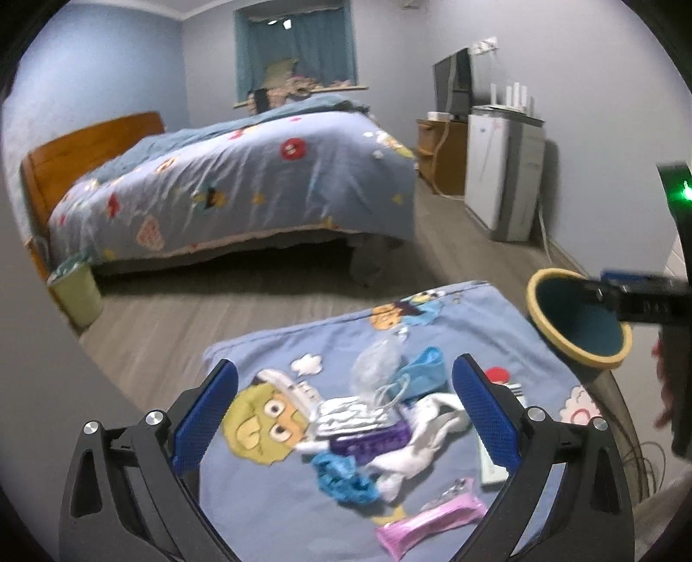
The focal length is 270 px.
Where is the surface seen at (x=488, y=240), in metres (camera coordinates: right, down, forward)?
(0.655, -0.212, 1.099)

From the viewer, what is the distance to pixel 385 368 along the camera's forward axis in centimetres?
31.2

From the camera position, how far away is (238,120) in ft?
3.29

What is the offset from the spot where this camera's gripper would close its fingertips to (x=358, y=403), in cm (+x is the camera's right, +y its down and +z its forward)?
(1.4, 10.3, 16.3)

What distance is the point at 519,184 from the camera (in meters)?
0.92

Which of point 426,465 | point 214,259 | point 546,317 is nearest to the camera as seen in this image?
point 426,465

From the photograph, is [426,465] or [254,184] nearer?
[426,465]

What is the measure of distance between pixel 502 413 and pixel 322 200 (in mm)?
736

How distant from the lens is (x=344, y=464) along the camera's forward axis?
21.9 cm

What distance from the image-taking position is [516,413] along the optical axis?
0.210ft

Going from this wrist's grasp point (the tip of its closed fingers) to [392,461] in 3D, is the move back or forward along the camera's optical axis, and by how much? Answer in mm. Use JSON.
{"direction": "forward", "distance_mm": 92}

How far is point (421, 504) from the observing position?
199mm

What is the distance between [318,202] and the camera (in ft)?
2.43

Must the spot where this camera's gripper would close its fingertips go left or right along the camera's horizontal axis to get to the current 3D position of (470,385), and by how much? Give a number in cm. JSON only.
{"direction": "right", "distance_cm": 4.8}

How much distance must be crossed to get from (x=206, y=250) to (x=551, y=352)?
1042 millimetres

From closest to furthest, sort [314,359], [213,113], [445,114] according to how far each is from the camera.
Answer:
[314,359] < [445,114] < [213,113]

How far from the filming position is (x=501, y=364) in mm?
325

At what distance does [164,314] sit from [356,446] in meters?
0.91

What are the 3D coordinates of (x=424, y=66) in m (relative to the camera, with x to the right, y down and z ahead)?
(0.899, -2.536, 2.197)

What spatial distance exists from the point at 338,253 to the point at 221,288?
48.3cm

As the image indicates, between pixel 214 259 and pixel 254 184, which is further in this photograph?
pixel 214 259

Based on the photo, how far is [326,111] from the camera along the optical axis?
773 mm

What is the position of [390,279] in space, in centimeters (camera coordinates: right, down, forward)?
(14.9, -2.2, 90.3)

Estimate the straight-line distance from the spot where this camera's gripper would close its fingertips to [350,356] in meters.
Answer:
0.25

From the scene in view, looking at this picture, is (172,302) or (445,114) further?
(445,114)

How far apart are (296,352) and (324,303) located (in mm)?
449

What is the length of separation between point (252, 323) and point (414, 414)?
2.016 feet
